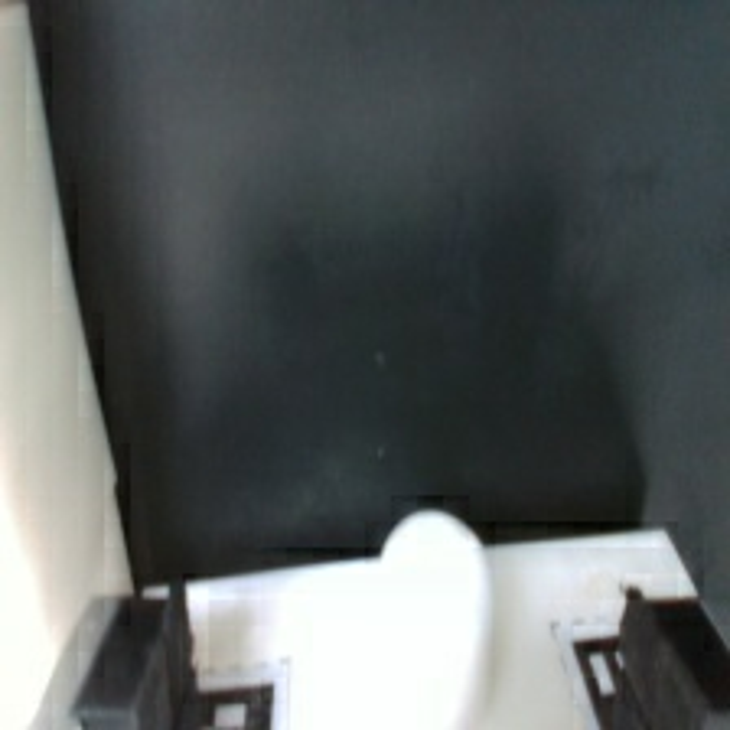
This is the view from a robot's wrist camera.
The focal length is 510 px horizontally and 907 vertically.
The distance from the camera to the black table seen at (392, 262) is 3.8 inches.
The distance of the surface at (607, 542) from the black table seen at (392, 262) is about 2.4 inches.
The estimated depth of the surface at (493, 141) from the camera is 3.6 inches.
The distance between the lens and the surface at (601, 79) is 3.6 inches.
Measured from the camera, the farther of the white tray seen at (311, 637) and the surface at (607, 542) is the surface at (607, 542).
As for the surface at (392, 379) and the surface at (92, 40), the farther away is the surface at (392, 379).
